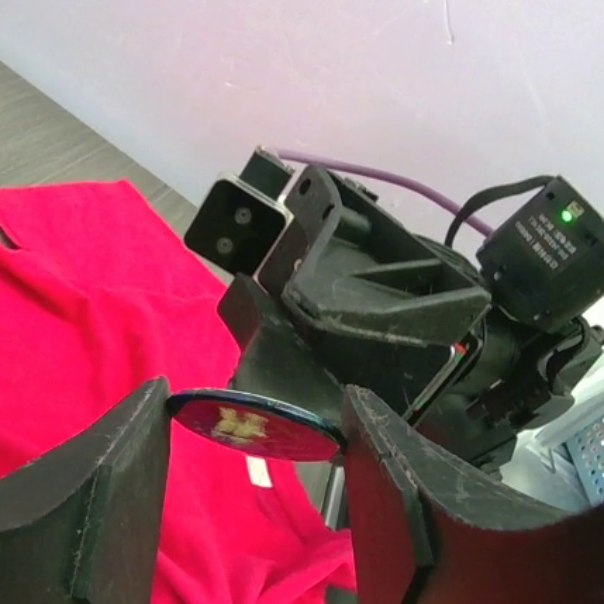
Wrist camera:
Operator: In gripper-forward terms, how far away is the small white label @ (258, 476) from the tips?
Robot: 5.4 in
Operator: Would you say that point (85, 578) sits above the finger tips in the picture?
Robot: no
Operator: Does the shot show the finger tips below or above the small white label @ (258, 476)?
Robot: above
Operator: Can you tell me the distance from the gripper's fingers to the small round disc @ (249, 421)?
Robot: 0.4 in
